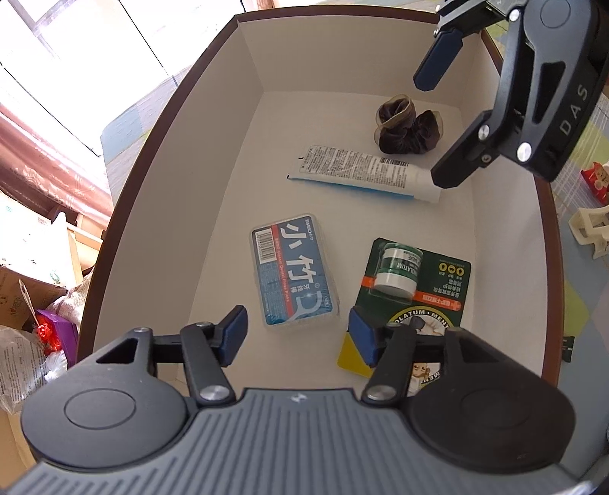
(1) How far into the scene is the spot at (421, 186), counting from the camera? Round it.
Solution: In this image, the depth of the spot at (421, 186) is roughly 22cm.
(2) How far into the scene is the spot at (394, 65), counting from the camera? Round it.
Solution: In this image, the depth of the spot at (394, 65) is roughly 24cm.
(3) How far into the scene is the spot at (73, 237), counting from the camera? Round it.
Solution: In this image, the depth of the spot at (73, 237) is roughly 87cm.
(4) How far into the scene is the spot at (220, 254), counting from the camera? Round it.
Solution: In this image, the depth of the spot at (220, 254) is roughly 25cm.
